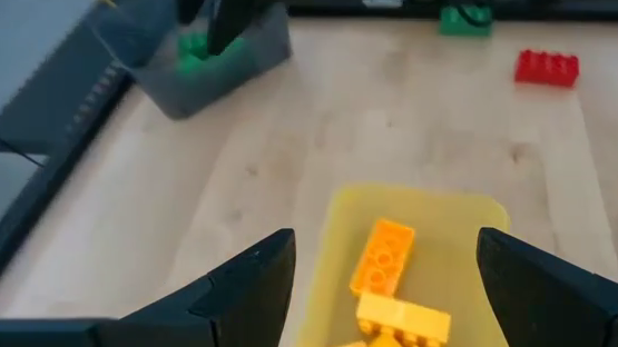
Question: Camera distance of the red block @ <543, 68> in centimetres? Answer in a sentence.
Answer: The z-distance from the camera to the red block @ <543, 68> is 38.0 centimetres.

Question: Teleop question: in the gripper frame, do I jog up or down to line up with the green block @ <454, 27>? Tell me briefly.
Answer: Go up.

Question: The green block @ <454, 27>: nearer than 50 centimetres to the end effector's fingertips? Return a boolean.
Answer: True

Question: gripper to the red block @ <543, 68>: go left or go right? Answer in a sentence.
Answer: Compared with the jaws, the red block @ <543, 68> is off to the right.

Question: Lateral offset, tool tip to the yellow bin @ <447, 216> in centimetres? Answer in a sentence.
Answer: Lining my fingers up with the yellow bin @ <447, 216> takes a sideways move of 6.2 centimetres right.

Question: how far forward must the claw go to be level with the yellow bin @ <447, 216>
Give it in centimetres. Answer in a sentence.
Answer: In the gripper's forward direction, the gap from the tips to the yellow bin @ <447, 216> measures 15.8 centimetres.

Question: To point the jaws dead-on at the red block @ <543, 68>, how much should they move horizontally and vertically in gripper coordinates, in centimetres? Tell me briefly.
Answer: It's 19.2 centimetres right and 4.6 centimetres up.

